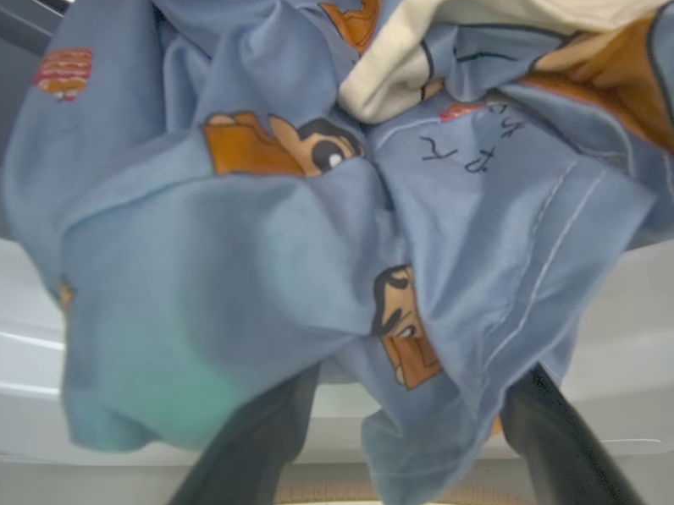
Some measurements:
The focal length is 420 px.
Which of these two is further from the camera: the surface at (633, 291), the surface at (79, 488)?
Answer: The farther one is the surface at (79, 488).
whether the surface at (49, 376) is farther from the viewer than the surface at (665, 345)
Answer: yes
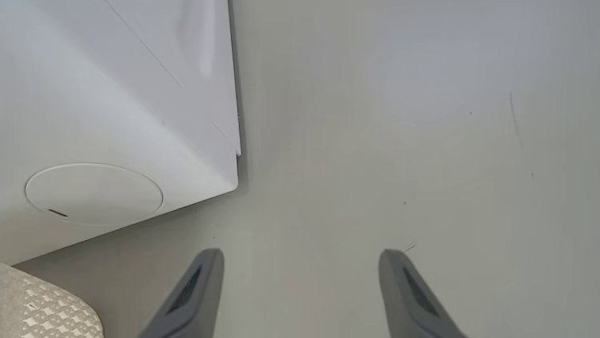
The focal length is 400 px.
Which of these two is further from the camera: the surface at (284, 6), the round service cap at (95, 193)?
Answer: The farther one is the surface at (284, 6).
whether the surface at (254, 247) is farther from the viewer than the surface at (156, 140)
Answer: yes
